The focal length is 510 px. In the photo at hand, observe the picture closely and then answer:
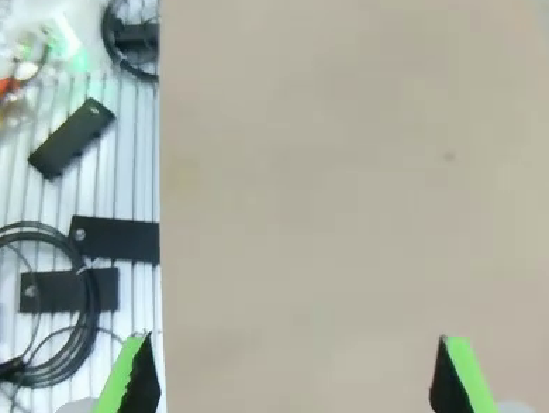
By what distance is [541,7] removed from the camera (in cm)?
195.9

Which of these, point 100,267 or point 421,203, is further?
point 100,267

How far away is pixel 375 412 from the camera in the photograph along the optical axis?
1.590 feet

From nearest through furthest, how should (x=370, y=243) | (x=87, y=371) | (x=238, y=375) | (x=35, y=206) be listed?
1. (x=238, y=375)
2. (x=370, y=243)
3. (x=87, y=371)
4. (x=35, y=206)

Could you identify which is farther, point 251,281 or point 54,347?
point 54,347

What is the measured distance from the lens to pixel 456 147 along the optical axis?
2.004 feet

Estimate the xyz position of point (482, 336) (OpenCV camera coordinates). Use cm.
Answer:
(22.8, 14.3, 51.7)

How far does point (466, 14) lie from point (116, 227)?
2.010 feet

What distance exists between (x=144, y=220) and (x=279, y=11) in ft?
1.169

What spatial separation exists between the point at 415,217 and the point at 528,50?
35.4 centimetres

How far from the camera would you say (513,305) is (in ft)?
1.744

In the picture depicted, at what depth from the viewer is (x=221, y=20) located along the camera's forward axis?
68.3 centimetres

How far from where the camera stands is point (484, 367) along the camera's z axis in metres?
0.503

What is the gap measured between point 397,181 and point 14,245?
1.798 feet

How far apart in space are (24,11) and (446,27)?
0.680 meters

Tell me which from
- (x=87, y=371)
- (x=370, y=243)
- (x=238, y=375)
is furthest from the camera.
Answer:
(x=87, y=371)

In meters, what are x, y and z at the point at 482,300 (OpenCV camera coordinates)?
(0.233, 0.106, 0.533)

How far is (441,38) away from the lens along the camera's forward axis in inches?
26.91

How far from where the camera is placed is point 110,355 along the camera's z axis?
63.8 centimetres

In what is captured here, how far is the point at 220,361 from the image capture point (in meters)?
0.502

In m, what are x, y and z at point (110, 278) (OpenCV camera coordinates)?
(-0.225, 0.099, 0.673)

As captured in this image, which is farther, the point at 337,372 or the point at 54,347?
the point at 54,347

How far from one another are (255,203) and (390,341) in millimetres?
213
